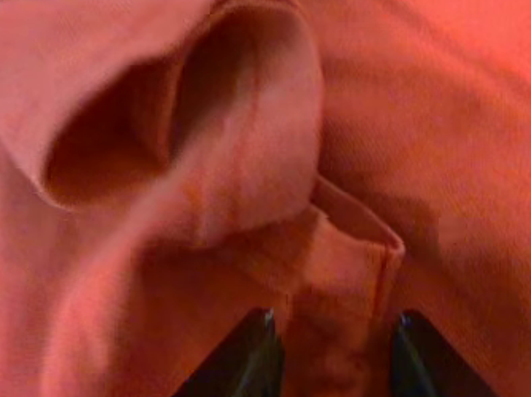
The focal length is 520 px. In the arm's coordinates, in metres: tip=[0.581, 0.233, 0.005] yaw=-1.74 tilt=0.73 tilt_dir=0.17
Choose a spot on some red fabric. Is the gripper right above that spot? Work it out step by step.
Red fabric: pixel (339, 92)
Going straight down, the gripper lands at: (334, 333)
Error right in the image ≈ 0.000 m
Error up in the image ≈ 0.050 m
Image right, in the arm's axes = (cos(yaw), sin(yaw)) = (cos(-1.74), sin(-1.74)) = (-0.168, -0.986)
Image up, in the arm's axes = (-sin(yaw), cos(yaw)) = (0.986, -0.168)
Move = error right × image right + error up × image up = 0.000 × (-0.168, -0.986) + 0.050 × (0.986, -0.168) = (0.049, -0.008) m
New position = tip + move = (0.581, 0.233) + (0.049, -0.008) = (0.630, 0.225) m
Length of the move = √(0.049² + (-0.008)²) = 0.050 m
Lined up (within 0.02 m)? 0.050 ≥ 0.02, so no
